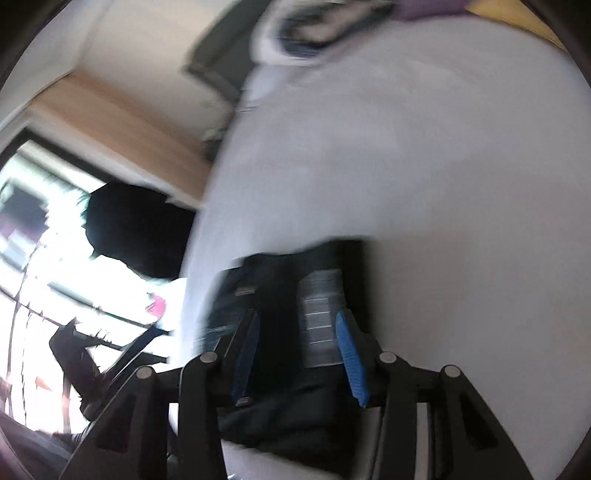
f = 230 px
What is the distance between the camera and pixel (187, 281)? around 53.8 cm
I need to know which is nearer the camera, pixel (383, 153) or pixel (146, 200). pixel (383, 153)
Please report how much more distance separates the camera from pixel (125, 167) than from pixel (477, 256). around 98.6 cm
Measure the straight-line distance from pixel (146, 200) to pixel (369, 125). around 118.3 cm
Checking: how far is pixel (369, 125) from my camera right now? around 30.1 cm
Let me know the depth of pixel (358, 199). around 26.0 cm
